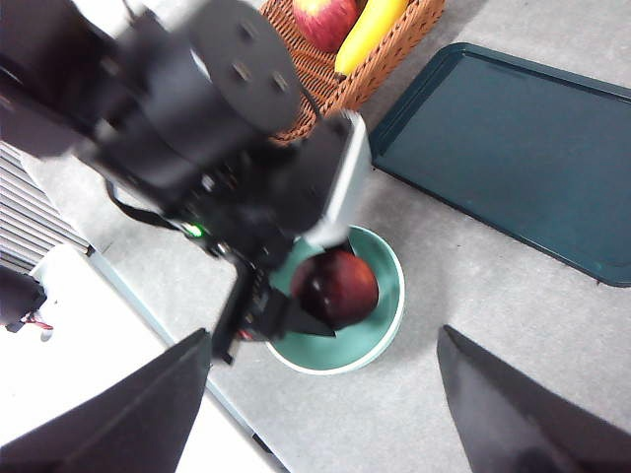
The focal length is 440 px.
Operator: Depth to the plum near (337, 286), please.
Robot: ~30.7cm
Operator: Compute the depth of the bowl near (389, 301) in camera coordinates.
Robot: ~33.8cm
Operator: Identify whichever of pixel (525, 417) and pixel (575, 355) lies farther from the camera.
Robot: Pixel (575, 355)
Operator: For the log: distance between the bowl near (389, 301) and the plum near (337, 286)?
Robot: ~5.4cm
